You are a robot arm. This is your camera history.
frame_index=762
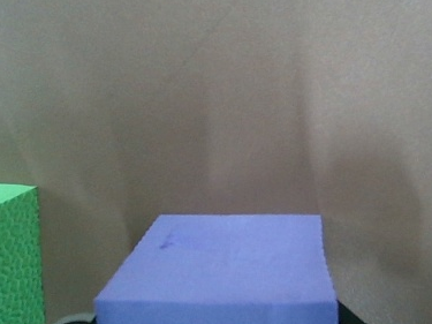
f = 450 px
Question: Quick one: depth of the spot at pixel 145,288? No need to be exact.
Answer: 116 mm.

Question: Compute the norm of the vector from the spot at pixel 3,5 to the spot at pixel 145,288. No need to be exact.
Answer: 117 mm.

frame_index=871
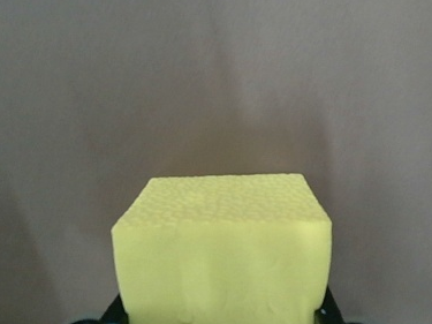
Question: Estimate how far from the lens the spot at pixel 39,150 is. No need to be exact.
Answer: 180 mm.

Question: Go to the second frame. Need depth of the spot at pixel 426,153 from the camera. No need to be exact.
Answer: 177 mm.

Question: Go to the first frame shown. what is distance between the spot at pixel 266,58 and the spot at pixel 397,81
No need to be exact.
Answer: 45 mm.

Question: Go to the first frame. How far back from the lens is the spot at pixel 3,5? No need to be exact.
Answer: 165 mm.

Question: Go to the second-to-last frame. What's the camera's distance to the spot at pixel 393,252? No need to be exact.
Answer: 156 mm.

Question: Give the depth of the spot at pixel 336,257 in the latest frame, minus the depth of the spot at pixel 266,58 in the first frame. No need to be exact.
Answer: 37 mm.

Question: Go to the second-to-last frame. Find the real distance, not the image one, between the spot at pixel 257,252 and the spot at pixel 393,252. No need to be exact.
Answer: 57 mm.

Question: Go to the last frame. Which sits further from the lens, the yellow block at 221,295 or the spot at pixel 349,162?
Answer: The spot at pixel 349,162.

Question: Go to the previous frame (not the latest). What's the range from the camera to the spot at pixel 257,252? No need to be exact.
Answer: 133 mm.

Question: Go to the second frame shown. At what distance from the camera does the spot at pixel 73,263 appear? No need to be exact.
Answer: 191 mm.

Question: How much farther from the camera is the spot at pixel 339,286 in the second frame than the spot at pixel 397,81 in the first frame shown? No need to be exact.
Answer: 48 mm.

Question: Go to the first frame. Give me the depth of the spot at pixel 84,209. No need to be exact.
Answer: 176 mm.

